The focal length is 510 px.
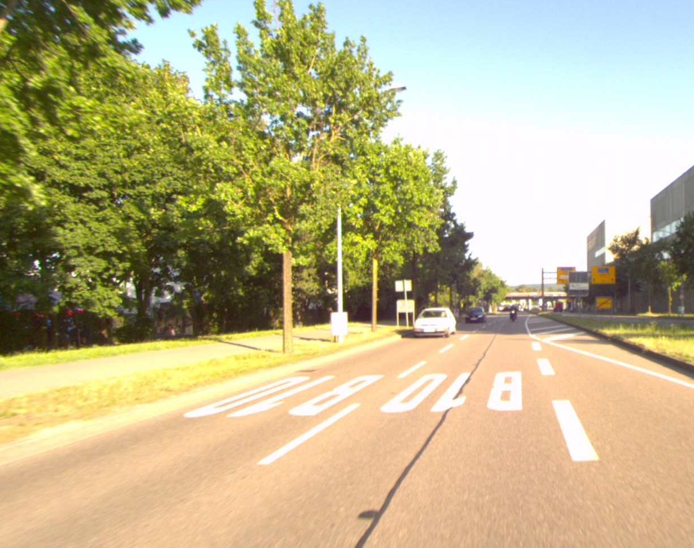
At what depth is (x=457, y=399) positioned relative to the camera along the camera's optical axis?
8.69 meters

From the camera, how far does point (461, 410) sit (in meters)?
7.69

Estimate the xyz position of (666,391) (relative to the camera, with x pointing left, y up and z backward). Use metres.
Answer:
(-5.64, -2.07, -7.91)

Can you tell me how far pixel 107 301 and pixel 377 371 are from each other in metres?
13.4

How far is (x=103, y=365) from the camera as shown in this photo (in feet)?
51.0

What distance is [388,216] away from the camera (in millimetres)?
28020

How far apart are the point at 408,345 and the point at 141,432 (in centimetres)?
1369

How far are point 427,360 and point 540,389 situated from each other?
623 cm

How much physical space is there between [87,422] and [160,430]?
2.97 ft

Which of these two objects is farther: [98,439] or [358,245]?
[358,245]

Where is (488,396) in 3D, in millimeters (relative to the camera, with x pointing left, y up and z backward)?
(-2537, -2198, -8808)

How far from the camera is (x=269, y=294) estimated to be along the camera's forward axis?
36.8 m

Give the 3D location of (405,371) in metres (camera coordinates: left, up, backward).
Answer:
(-1.56, -2.45, -12.88)

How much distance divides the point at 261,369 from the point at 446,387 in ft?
17.2

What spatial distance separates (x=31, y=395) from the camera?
11410 mm

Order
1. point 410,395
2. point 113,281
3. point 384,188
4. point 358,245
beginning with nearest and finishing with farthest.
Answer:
point 410,395 → point 384,188 → point 113,281 → point 358,245

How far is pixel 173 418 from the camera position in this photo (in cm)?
915

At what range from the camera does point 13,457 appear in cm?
686

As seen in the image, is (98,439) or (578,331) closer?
(98,439)

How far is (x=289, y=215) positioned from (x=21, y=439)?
1051cm

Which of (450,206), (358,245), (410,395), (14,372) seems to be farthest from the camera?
(450,206)

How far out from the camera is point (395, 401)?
9110 millimetres

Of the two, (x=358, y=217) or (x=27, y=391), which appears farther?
(x=358, y=217)
